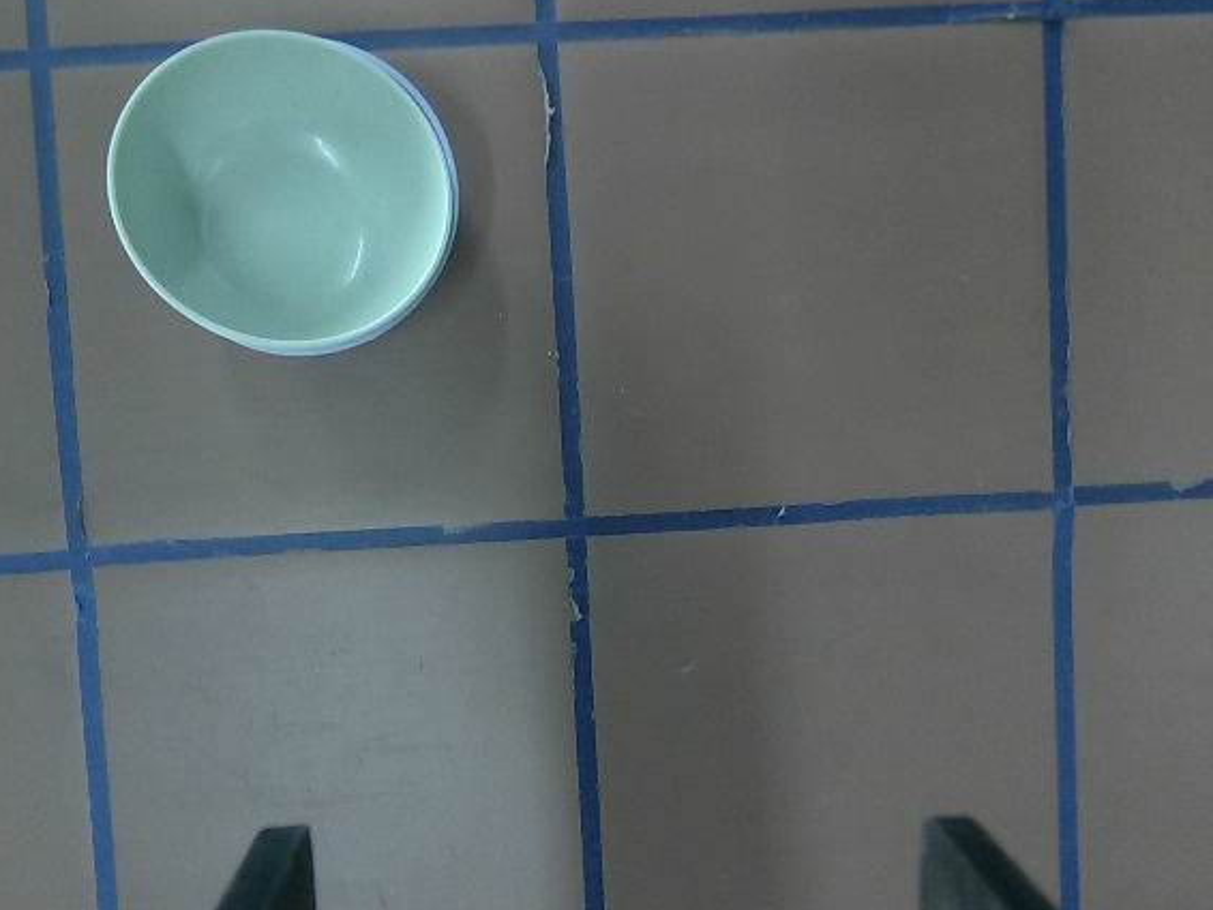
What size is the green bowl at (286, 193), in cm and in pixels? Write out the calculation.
True size ≈ 14.1 cm
Edges: (115, 135), (448, 246)
Size in the image = sqrt((448 - 115)^2 + (246 - 135)^2) = 351 px
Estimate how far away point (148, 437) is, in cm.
48.2
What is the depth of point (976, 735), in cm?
49.7
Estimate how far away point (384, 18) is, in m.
0.474
